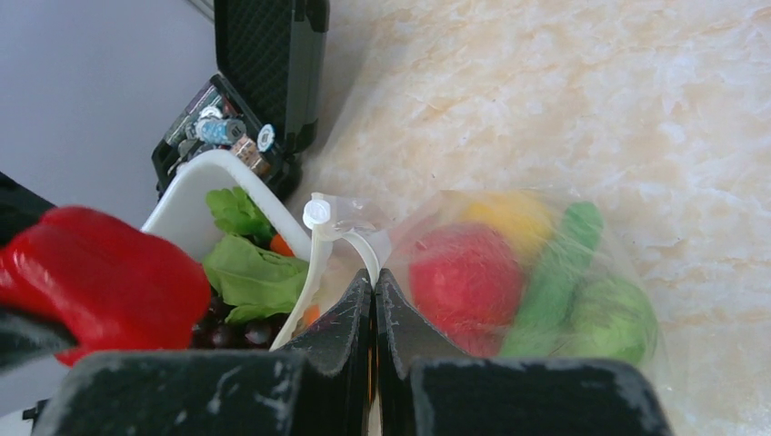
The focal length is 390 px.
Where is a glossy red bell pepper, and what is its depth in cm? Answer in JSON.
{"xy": [95, 274], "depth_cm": 18.1}
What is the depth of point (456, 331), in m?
0.24
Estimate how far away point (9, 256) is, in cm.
17.2
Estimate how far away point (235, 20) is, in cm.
63.4
